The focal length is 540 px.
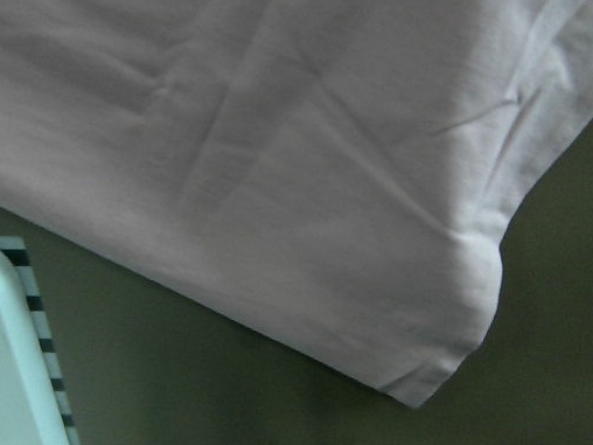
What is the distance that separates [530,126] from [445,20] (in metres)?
0.046

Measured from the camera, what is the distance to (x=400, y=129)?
16.3 centimetres

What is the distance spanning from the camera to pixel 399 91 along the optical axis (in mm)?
159

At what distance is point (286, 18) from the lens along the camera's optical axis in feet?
0.504

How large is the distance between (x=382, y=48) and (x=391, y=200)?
1.86 inches

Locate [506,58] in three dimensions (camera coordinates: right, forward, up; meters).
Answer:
(0.060, 0.153, 0.047)

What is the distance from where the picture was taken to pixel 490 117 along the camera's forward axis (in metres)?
0.162

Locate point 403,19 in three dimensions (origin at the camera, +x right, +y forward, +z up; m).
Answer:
(0.030, 0.152, 0.057)

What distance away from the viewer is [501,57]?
0.153 m

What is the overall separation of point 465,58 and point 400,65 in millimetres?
18

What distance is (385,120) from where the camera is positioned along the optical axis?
16.3 cm

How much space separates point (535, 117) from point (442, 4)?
0.155ft

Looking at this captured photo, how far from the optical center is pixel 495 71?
154mm

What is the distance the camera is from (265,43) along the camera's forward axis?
15.7cm

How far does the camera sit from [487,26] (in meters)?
0.147

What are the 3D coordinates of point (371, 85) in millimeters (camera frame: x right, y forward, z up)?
(22, 160, 41)

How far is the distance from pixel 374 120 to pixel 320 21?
1.30 inches
